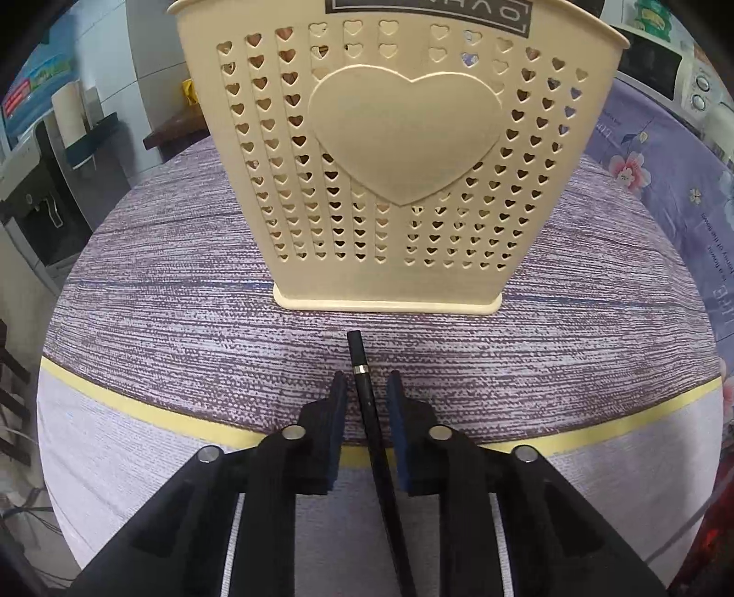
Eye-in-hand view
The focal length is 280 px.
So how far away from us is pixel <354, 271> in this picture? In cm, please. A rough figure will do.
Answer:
About 13 cm
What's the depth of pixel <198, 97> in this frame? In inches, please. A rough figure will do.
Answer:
About 2 in
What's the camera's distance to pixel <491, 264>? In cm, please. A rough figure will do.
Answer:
About 12 cm
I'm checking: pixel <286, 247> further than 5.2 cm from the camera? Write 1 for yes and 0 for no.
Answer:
1
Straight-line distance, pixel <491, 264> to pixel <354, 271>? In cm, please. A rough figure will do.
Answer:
About 6 cm
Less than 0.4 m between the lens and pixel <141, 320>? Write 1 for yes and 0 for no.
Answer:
1
